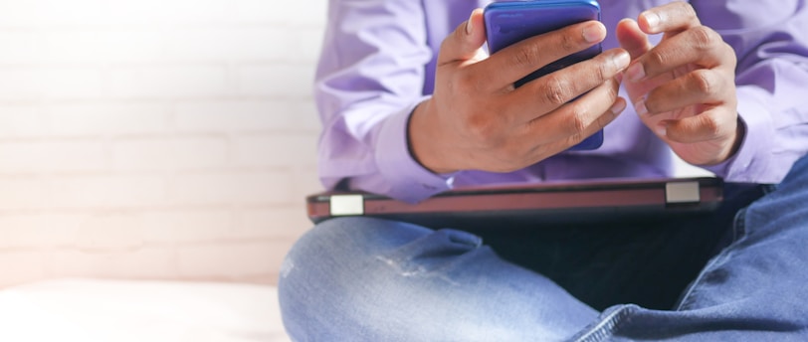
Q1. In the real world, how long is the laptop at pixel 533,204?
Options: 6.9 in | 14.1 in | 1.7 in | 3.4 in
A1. 14.1 in

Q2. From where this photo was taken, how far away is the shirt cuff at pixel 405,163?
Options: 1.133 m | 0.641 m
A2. 1.133 m

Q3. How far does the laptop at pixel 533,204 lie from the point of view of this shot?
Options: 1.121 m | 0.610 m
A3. 1.121 m

